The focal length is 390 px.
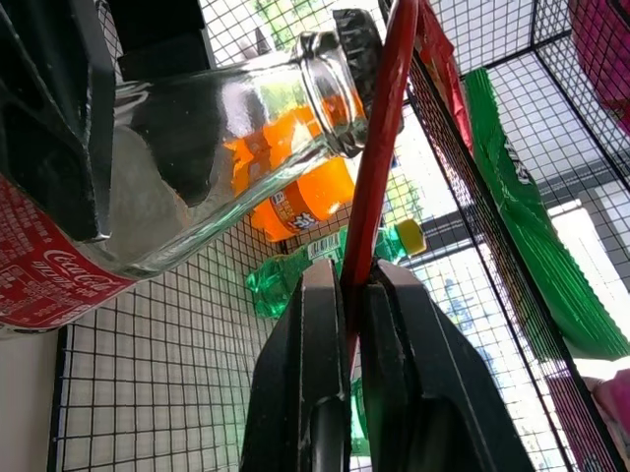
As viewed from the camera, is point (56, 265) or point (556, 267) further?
point (556, 267)

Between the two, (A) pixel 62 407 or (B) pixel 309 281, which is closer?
(B) pixel 309 281

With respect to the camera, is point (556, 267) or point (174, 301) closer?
point (556, 267)

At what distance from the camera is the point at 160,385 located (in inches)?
8.65

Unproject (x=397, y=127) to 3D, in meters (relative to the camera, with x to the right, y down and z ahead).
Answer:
(0.017, -0.021, 0.076)

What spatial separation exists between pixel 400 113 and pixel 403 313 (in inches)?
1.50

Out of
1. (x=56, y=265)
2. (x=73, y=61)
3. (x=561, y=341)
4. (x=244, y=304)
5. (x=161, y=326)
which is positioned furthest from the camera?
(x=244, y=304)

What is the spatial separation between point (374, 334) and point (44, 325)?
95 millimetres

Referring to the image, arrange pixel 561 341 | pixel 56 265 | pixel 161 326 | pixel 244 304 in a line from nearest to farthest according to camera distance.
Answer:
pixel 56 265, pixel 561 341, pixel 161 326, pixel 244 304

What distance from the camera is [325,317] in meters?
0.07

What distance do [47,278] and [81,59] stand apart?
0.05m

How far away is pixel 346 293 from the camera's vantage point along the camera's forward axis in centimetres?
8.3

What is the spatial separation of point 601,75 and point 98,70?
0.45 metres

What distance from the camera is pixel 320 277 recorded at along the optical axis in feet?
0.28

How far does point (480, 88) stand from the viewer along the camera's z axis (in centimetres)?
20.7

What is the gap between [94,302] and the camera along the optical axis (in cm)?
10.7

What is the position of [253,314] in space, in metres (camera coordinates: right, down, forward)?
(-0.052, 0.072, 0.352)

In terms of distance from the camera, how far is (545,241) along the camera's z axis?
0.552 ft

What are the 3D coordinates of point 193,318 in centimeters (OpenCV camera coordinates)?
(-8.1, 5.7, 26.7)

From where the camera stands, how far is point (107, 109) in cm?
7.1

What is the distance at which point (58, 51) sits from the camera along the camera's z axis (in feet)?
0.21
